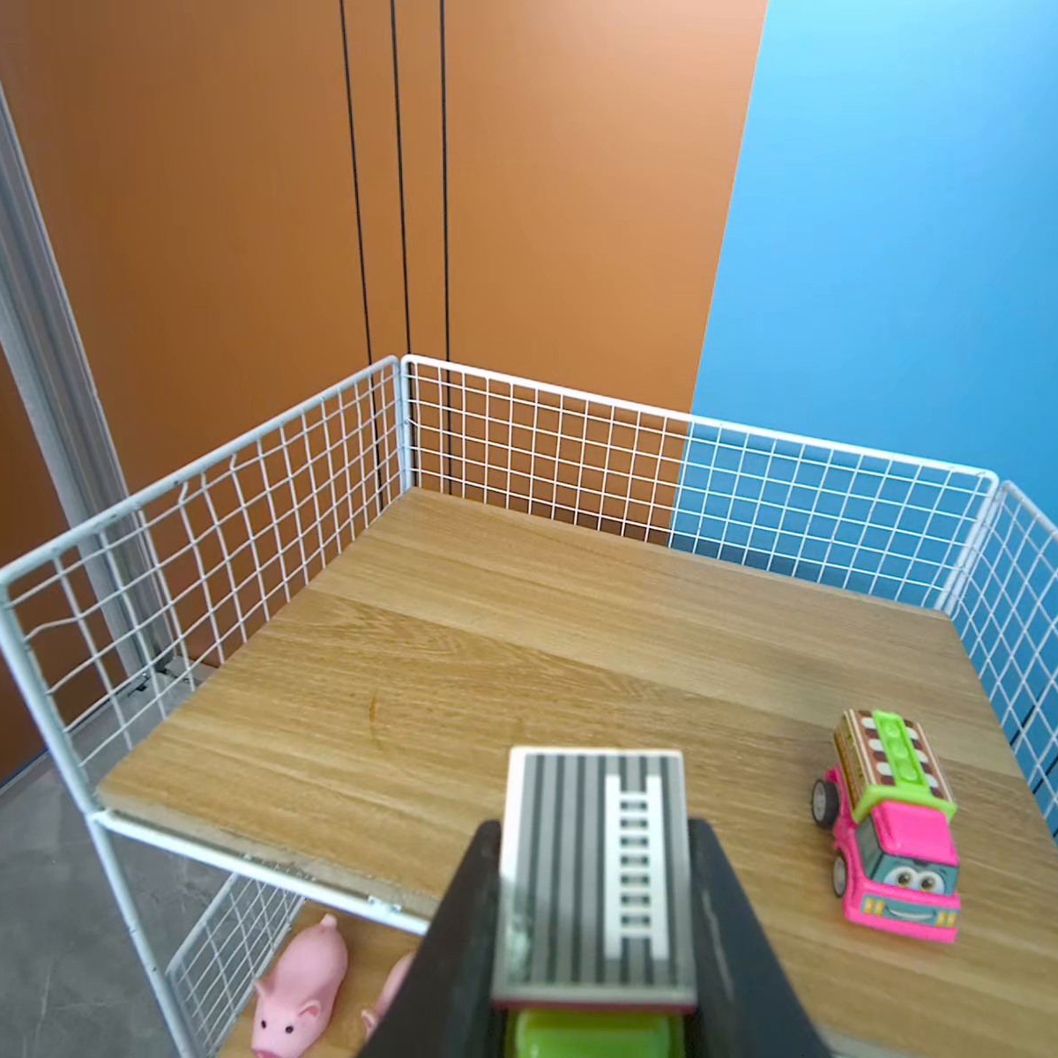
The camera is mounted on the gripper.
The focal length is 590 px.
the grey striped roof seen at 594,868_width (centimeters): 2.5
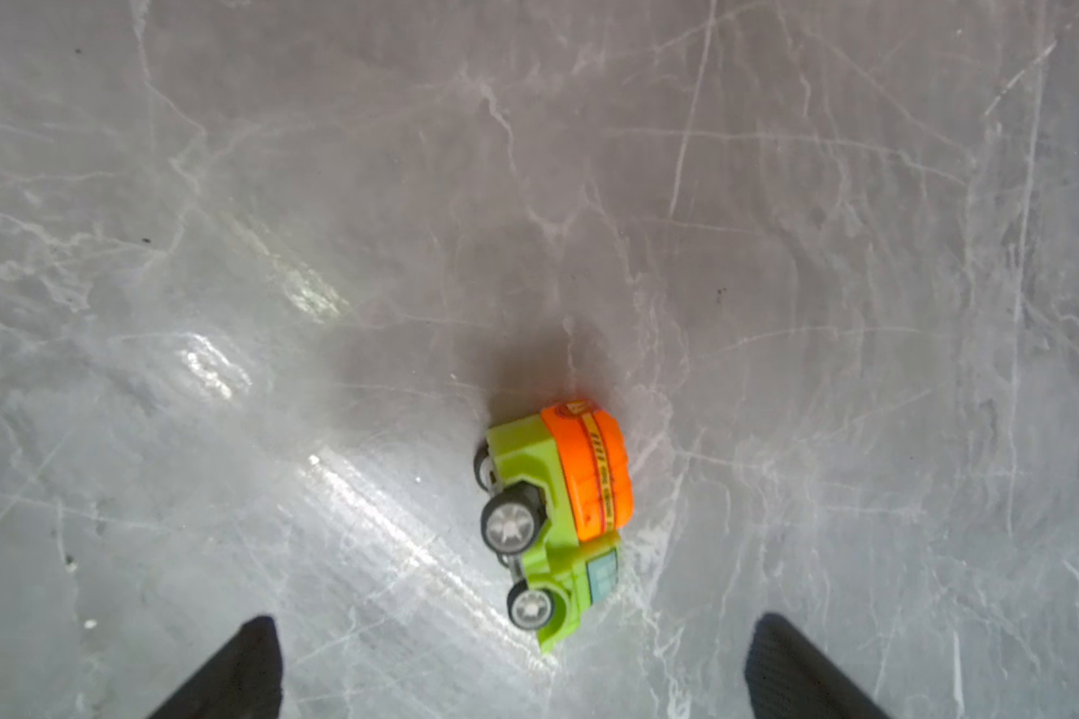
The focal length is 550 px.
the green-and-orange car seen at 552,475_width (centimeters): 3.6
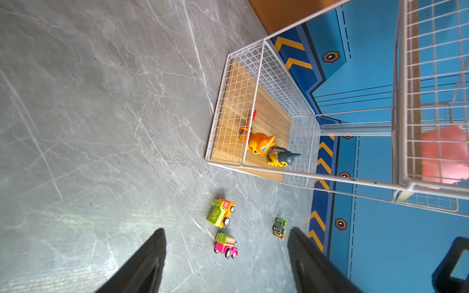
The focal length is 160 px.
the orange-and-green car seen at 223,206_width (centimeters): 3.3
